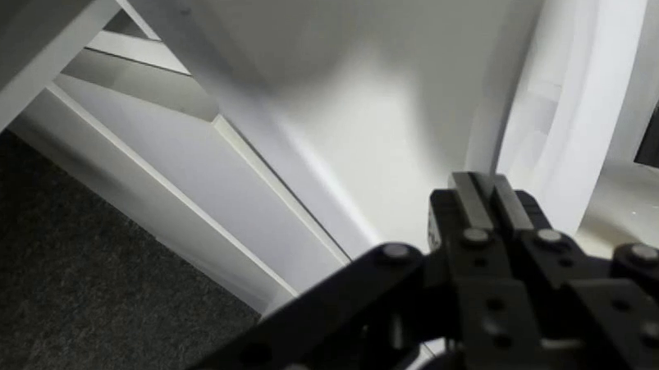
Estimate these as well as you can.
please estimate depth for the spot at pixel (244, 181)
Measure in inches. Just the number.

11.4

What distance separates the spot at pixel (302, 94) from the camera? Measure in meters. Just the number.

0.183

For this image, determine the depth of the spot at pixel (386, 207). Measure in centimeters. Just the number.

24.3

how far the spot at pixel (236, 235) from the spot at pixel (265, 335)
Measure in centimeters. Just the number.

39.8

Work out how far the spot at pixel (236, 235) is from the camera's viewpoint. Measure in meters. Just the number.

0.487

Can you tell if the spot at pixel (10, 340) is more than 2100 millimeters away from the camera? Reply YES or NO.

NO

